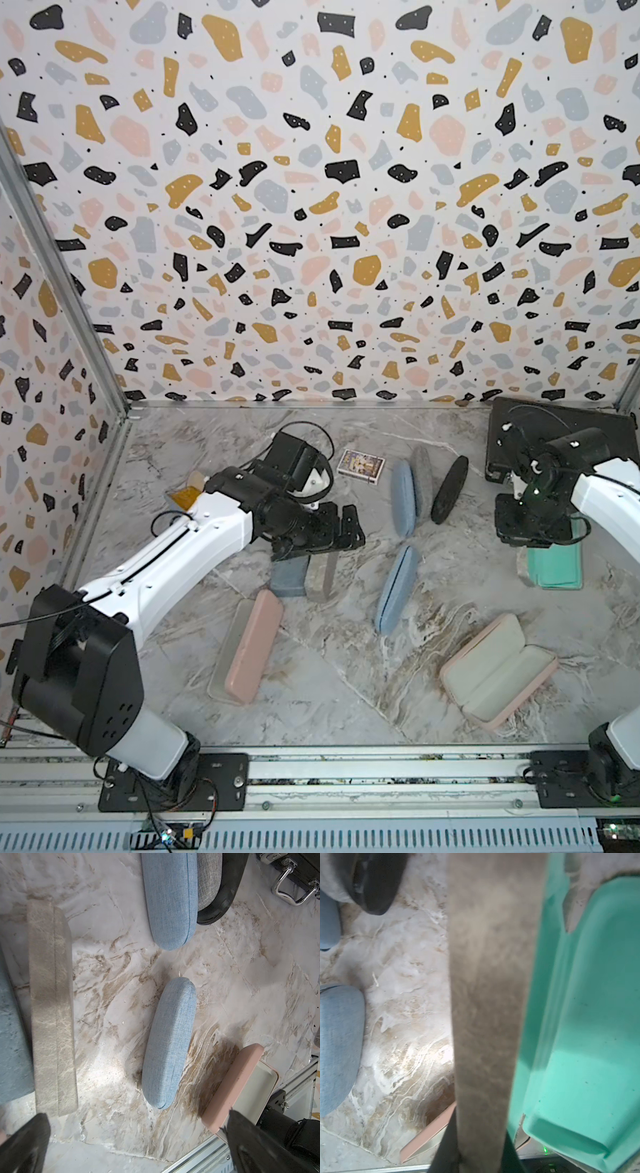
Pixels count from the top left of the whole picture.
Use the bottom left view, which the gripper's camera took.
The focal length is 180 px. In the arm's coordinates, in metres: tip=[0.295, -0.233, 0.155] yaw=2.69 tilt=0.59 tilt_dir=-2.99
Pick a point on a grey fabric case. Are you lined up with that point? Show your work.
Grey fabric case: pixel (209, 877)
Spot straight below the gripper: (81, 1047)
Offset right in the picture ≈ 0.130 m
Offset up in the picture ≈ 0.176 m
Picture right, in the arm's axes = (cos(yaw), sin(yaw)) = (cos(2.69), sin(2.69)) = (-0.900, 0.436)
Picture up, in the arm's axes = (-sin(yaw), cos(yaw)) = (-0.436, -0.900)
Move = offset right × picture right + offset up × picture up = 0.130 × (-0.900, 0.436) + 0.176 × (-0.436, -0.900) = (-0.194, -0.102) m
Target = tip + move = (0.295, -0.233) + (-0.194, -0.102) = (0.101, -0.335) m
Distance to move = √((-0.194)² + (-0.102)²) = 0.219 m
Lined up (within 0.02 m)? 0.219 ≥ 0.02, so no
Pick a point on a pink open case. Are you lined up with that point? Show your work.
Pink open case: pixel (236, 1083)
Spot straight below the gripper: (81, 1047)
Offset right in the picture ≈ 0.232 m
Offset up in the picture ≈ -0.077 m
Picture right, in the arm's axes = (cos(yaw), sin(yaw)) = (cos(2.69), sin(2.69)) = (-0.900, 0.436)
Picture up, in the arm's axes = (-sin(yaw), cos(yaw)) = (-0.436, -0.900)
Move = offset right × picture right + offset up × picture up = 0.232 × (-0.900, 0.436) + (-0.077) × (-0.436, -0.900) = (-0.175, 0.170) m
Target = tip + move = (0.295, -0.233) + (-0.175, 0.170) = (0.120, -0.063) m
Distance to move = √((-0.175)² + 0.170²) = 0.244 m
Lined up (within 0.02 m)? 0.244 ≥ 0.02, so no
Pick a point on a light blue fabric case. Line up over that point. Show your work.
Light blue fabric case: pixel (168, 1041)
Spot straight below the gripper: (81, 1047)
Offset right in the picture ≈ 0.091 m
Offset up in the picture ≈ 0.007 m
Picture right, in the arm's axes = (cos(yaw), sin(yaw)) = (cos(2.69), sin(2.69)) = (-0.900, 0.436)
Picture up, in the arm's axes = (-sin(yaw), cos(yaw)) = (-0.436, -0.900)
Move = offset right × picture right + offset up × picture up = 0.091 × (-0.900, 0.436) + 0.007 × (-0.436, -0.900) = (-0.085, 0.033) m
Target = tip + move = (0.295, -0.233) + (-0.085, 0.033) = (0.210, -0.200) m
Distance to move = √((-0.085)² + 0.033²) = 0.091 m
Lined up already (within 0.02 m)? 0.091 ≥ 0.02, so no
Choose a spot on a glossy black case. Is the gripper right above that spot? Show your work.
Glossy black case: pixel (225, 894)
Spot straight below the gripper: (81, 1047)
Offset right in the picture ≈ 0.159 m
Offset up in the picture ≈ 0.167 m
Picture right, in the arm's axes = (cos(yaw), sin(yaw)) = (cos(2.69), sin(2.69)) = (-0.900, 0.436)
Picture up, in the arm's axes = (-sin(yaw), cos(yaw)) = (-0.436, -0.900)
Move = offset right × picture right + offset up × picture up = 0.159 × (-0.900, 0.436) + 0.167 × (-0.436, -0.900) = (-0.216, -0.081) m
Target = tip + move = (0.295, -0.233) + (-0.216, -0.081) = (0.079, -0.314) m
Distance to move = √((-0.216)² + (-0.081)²) = 0.231 m
Lined up (within 0.02 m)? 0.231 ≥ 0.02, so no
